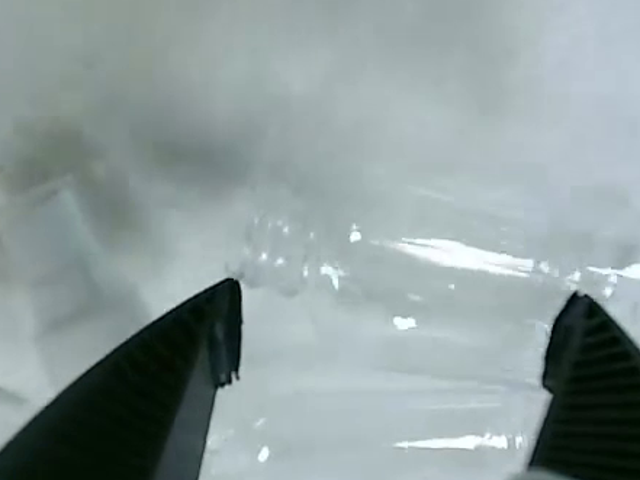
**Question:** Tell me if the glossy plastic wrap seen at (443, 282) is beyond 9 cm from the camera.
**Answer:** Yes

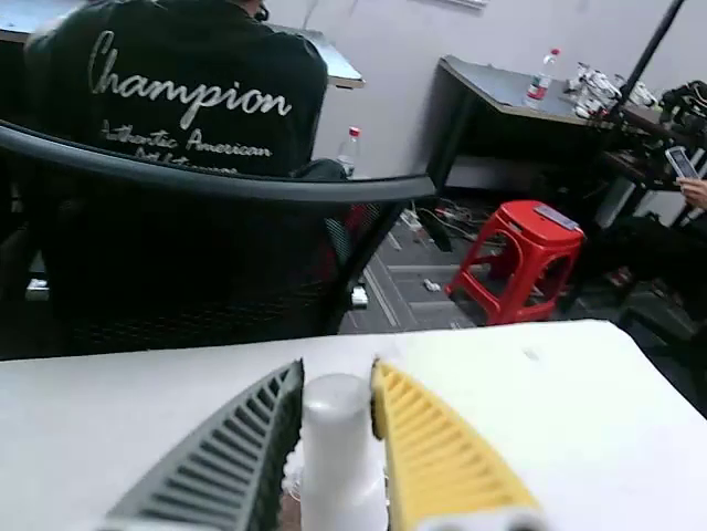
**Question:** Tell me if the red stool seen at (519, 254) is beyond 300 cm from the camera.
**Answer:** No

